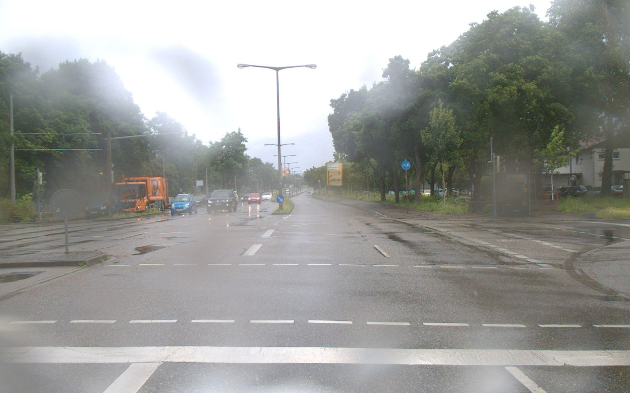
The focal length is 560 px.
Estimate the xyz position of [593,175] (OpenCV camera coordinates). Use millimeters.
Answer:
(37448, -2626, 74574)

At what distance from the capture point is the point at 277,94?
1555 inches

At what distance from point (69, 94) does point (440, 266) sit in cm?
7822

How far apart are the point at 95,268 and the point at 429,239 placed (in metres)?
9.87

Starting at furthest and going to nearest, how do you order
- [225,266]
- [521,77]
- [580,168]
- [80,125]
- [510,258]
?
[580,168], [80,125], [521,77], [510,258], [225,266]

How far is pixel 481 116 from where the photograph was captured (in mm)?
43628

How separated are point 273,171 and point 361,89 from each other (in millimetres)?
27288

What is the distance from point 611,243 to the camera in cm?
1568

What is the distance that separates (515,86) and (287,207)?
19.1 m

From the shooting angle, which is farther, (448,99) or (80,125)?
(80,125)

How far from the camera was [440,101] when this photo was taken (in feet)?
145

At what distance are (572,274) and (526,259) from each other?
2.04 meters

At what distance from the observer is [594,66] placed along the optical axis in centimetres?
4368

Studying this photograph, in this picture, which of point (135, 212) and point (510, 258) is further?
point (135, 212)

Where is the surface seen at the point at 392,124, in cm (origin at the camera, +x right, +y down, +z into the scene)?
(617, -549, 4429)

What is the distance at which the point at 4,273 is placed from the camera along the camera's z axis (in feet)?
36.2

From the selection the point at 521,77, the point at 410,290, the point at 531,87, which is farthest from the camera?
the point at 521,77

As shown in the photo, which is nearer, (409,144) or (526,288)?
(526,288)

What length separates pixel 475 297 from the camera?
329 inches

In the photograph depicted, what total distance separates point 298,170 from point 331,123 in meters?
26.2

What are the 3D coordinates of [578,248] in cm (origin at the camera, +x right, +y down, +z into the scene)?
(718, 135, 1512)

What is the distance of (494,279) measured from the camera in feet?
33.5

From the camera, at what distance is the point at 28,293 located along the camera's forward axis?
8.72m
